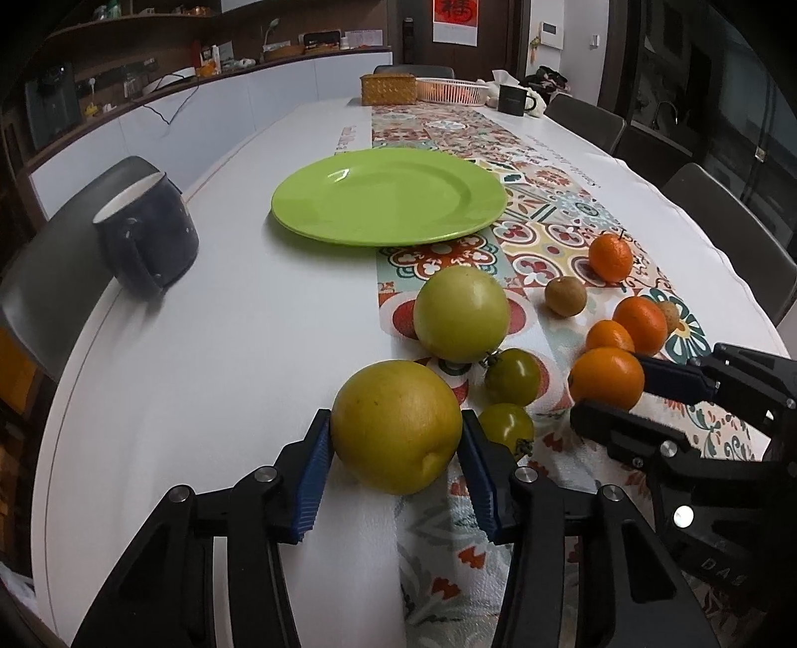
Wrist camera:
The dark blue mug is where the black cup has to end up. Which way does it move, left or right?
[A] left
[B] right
[A]

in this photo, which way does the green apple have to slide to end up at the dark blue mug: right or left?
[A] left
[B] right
[A]

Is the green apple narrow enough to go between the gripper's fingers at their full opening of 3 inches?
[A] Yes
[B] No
[A]

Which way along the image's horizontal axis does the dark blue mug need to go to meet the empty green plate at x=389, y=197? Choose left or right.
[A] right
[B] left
[A]

